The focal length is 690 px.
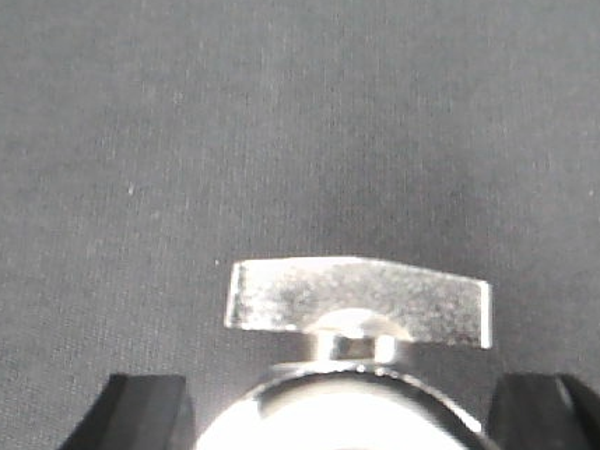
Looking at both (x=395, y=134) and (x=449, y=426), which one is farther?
(x=395, y=134)

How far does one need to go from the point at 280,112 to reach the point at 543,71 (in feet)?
0.422

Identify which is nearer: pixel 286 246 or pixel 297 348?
pixel 297 348

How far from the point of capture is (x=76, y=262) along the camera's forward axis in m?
0.305

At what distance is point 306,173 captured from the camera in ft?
1.037

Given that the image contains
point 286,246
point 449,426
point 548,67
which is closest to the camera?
point 449,426

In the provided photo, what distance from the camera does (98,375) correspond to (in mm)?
288

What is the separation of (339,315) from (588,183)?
0.216 meters

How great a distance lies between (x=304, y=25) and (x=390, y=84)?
2.10 inches

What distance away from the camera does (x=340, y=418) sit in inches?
3.72

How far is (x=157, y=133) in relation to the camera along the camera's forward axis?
326 millimetres

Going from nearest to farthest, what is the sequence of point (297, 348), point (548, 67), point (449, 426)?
1. point (449, 426)
2. point (297, 348)
3. point (548, 67)

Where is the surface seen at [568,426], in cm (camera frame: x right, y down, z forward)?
(3.8, 2.9, 9.6)

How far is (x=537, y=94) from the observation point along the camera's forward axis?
32.7 centimetres

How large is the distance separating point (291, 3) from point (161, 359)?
0.607 feet

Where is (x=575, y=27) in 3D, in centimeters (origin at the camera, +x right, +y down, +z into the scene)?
(13.7, -9.8, 34.0)

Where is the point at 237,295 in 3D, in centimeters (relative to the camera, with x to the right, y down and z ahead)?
(-1.5, 1.7, 16.9)

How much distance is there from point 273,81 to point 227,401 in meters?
0.151

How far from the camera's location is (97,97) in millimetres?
334

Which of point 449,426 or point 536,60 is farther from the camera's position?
point 536,60

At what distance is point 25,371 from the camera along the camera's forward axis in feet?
0.948

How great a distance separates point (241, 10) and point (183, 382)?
0.904ft

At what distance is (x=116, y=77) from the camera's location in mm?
337
